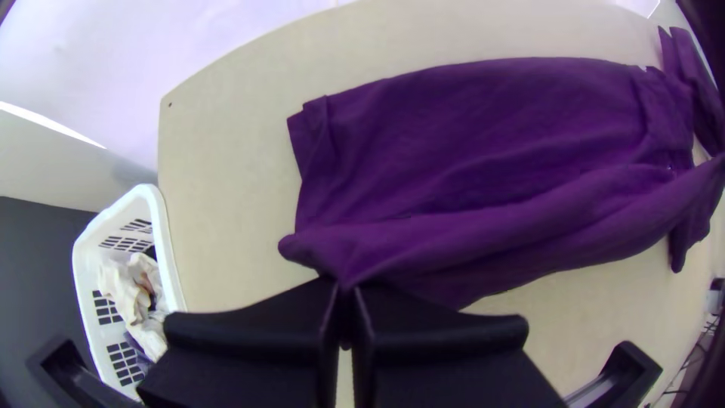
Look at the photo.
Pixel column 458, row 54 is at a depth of 8.1 inches.
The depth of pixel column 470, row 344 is 1.5 inches.
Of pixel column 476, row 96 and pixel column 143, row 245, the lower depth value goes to pixel column 476, row 96.
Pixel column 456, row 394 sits 1.2 inches from the camera.
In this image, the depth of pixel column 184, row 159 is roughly 10.0 inches.
